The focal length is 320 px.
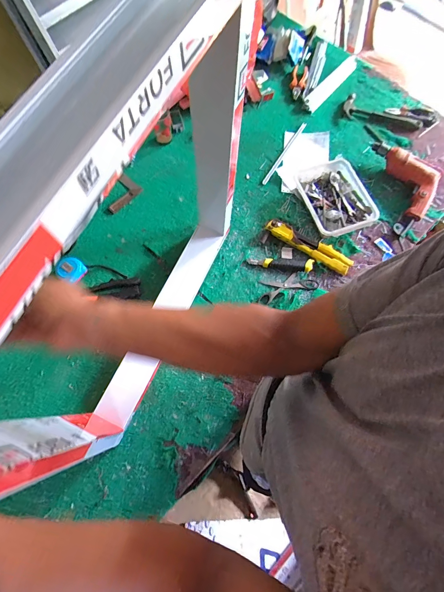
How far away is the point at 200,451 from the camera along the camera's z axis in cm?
69.5

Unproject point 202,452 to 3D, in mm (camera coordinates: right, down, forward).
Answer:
(-43, 346, 695)

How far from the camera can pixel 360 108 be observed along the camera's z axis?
1.031m

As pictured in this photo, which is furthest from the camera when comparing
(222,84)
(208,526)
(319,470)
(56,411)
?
(208,526)

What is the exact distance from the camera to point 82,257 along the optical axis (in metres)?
0.835

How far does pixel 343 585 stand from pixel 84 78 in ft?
2.344

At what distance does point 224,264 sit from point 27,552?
691 millimetres

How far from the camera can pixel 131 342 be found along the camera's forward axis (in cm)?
36.7

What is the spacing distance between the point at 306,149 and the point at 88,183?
2.980ft

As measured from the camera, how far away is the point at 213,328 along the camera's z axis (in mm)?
357

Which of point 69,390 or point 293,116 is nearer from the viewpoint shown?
point 69,390

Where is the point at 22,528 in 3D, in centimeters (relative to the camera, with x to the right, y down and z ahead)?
(-15.0, 17.5, 23.7)

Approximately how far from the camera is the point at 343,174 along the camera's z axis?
0.903 m

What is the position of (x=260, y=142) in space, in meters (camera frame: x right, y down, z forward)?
(0.120, -0.482, 0.988)

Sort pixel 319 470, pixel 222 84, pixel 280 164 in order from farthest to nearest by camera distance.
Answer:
pixel 280 164, pixel 222 84, pixel 319 470

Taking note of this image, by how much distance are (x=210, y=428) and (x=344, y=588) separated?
1.722ft

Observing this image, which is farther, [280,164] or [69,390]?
[280,164]

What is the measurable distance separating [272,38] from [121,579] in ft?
4.856

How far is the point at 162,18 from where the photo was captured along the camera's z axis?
43.6 centimetres

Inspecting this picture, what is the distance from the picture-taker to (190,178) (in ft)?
3.123

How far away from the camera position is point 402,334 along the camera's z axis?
0.226 m

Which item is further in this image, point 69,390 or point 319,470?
point 69,390

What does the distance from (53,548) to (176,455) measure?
466mm
